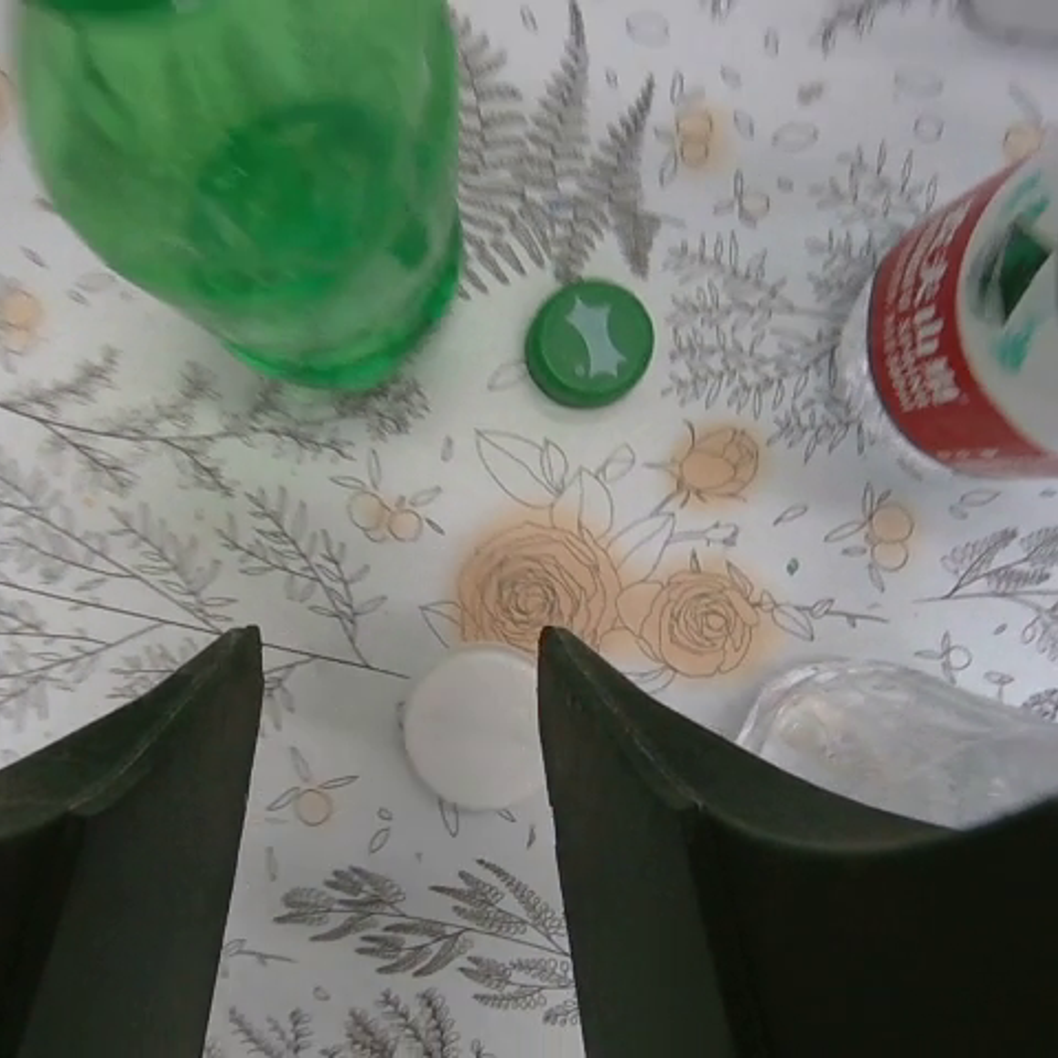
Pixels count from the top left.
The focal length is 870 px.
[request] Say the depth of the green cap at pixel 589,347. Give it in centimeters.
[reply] approx. 20.3 centimeters
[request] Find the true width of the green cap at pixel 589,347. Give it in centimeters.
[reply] approx. 3.0 centimeters
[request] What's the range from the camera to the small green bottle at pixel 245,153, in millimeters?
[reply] approx. 100 millimeters
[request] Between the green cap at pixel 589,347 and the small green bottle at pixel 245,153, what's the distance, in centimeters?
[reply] approx. 12.1 centimeters
